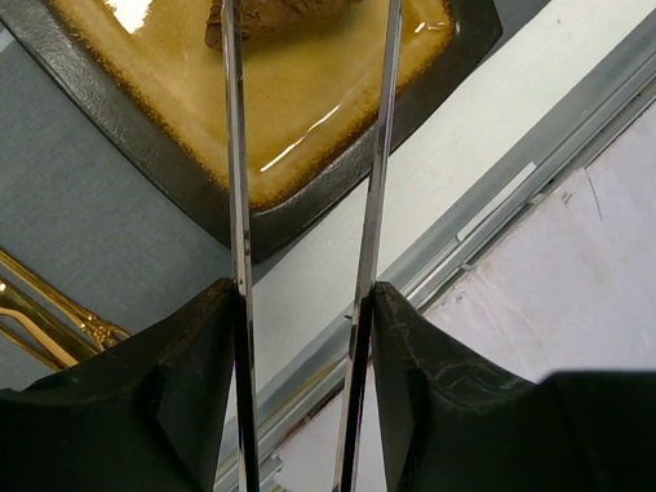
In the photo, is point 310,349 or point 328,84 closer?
point 328,84

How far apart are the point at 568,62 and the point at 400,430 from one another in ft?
1.01

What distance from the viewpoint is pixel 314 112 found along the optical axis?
270 millimetres

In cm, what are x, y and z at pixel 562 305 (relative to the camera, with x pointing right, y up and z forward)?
(16.7, -4.2, 36.2)

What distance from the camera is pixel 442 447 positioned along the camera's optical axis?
63mm

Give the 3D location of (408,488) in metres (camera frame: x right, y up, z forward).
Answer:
(0.014, -0.042, 0.087)

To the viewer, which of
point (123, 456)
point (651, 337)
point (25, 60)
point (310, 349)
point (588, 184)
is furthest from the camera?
point (651, 337)

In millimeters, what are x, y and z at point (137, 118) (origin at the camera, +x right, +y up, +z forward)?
(-88, 59, 232)

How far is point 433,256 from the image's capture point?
32.8 cm

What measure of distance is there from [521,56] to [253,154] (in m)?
0.18

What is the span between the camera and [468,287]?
1.094 ft

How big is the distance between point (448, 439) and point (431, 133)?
265 mm

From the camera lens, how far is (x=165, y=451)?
0.09 meters

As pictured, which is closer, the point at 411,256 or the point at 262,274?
the point at 262,274

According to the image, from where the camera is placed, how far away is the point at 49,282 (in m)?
0.25

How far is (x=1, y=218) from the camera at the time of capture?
9.46 inches

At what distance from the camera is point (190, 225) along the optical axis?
0.27 m

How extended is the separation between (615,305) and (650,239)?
55 mm

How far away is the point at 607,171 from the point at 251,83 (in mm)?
250

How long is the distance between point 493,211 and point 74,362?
266mm

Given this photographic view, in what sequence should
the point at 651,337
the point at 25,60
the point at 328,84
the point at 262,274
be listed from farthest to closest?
the point at 651,337 → the point at 262,274 → the point at 328,84 → the point at 25,60

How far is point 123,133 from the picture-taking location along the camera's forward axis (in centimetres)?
23.0

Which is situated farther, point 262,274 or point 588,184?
point 588,184
